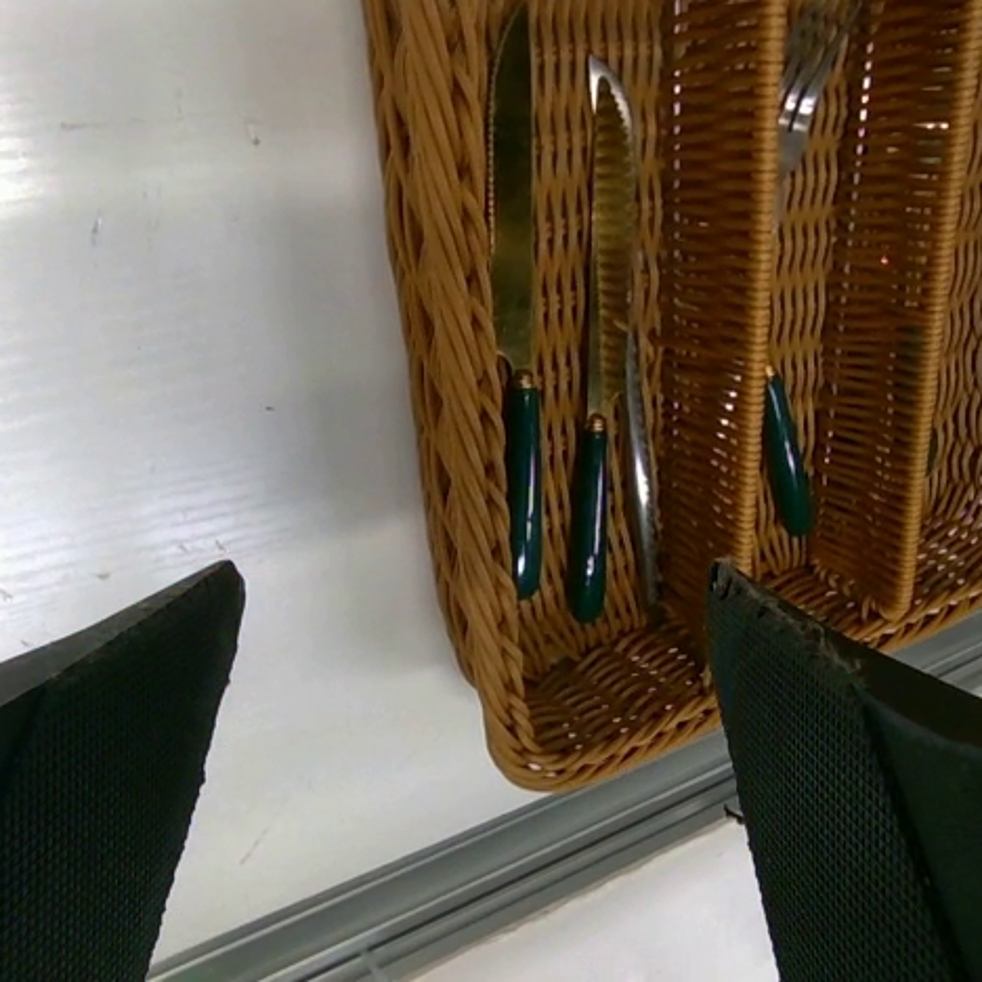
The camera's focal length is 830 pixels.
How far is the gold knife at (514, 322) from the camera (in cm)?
27.0
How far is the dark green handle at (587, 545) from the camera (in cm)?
33.0
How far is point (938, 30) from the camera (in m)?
0.269
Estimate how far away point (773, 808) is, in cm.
11.1
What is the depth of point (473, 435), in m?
0.225
